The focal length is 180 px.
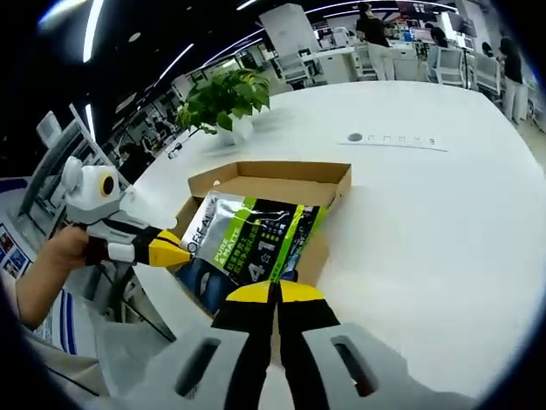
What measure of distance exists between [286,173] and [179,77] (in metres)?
6.85

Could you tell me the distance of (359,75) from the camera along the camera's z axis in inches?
87.17

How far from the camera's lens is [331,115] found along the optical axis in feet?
1.82

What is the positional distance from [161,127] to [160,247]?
662.0 centimetres

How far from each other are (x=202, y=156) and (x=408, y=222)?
817 mm

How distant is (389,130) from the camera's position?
38.8cm

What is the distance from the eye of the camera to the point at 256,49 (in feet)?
13.80

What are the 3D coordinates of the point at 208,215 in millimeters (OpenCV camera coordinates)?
(-73, 12, 199)

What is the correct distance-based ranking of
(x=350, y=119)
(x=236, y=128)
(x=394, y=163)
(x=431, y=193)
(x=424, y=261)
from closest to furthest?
1. (x=424, y=261)
2. (x=431, y=193)
3. (x=394, y=163)
4. (x=350, y=119)
5. (x=236, y=128)

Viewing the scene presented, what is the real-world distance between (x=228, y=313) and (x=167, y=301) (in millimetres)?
377

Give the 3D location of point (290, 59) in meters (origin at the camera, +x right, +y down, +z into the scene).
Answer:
(0.304, -2.504, 2.437)

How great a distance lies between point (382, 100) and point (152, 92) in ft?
22.59

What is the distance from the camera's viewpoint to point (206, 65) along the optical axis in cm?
463.7

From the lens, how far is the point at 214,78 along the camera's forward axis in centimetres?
49.5

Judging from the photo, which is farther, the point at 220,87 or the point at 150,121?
the point at 150,121

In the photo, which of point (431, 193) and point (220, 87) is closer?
point (431, 193)

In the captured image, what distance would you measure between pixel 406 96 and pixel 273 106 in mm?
649

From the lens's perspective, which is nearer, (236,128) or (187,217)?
(187,217)

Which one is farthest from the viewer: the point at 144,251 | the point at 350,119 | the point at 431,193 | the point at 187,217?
the point at 350,119

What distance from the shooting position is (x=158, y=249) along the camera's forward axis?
163 mm

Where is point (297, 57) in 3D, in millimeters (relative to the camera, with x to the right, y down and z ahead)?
(420, -2520, 2370)

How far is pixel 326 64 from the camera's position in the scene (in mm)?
2210

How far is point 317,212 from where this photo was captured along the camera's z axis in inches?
5.27
